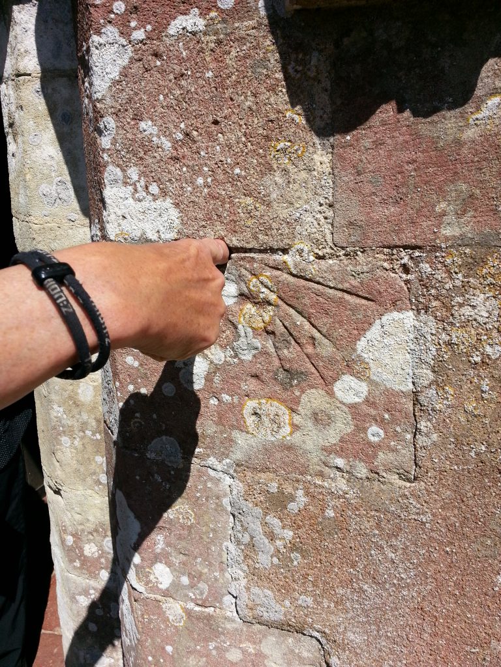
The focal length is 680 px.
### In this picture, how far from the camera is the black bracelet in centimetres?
39.1 cm.

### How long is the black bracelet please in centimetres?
7.8 cm.

